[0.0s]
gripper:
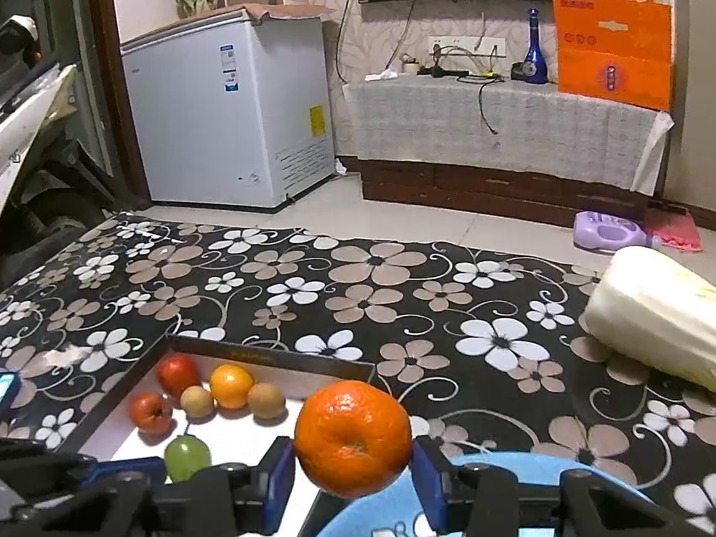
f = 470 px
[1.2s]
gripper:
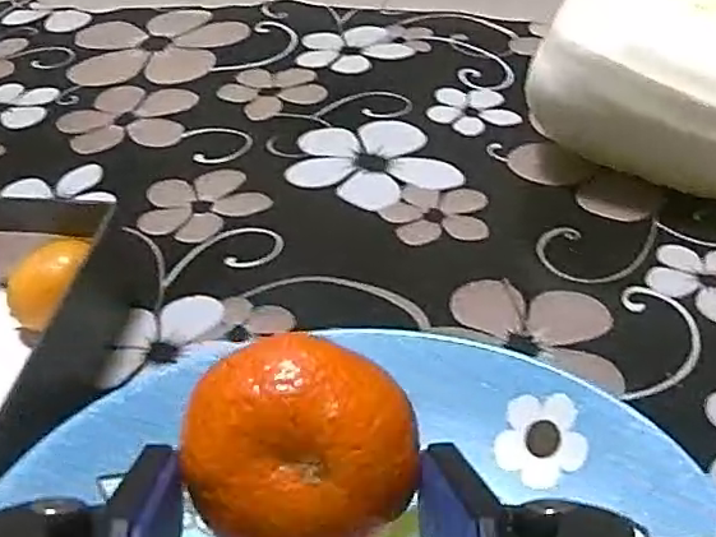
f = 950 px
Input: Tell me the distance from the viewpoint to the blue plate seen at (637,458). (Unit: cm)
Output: 23.9 cm
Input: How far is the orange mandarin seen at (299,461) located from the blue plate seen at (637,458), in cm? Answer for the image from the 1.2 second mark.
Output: 13.9 cm
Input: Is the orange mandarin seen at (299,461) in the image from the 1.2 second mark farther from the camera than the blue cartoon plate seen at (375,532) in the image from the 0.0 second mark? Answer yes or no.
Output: no
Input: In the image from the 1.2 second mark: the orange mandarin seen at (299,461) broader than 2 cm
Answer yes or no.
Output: yes
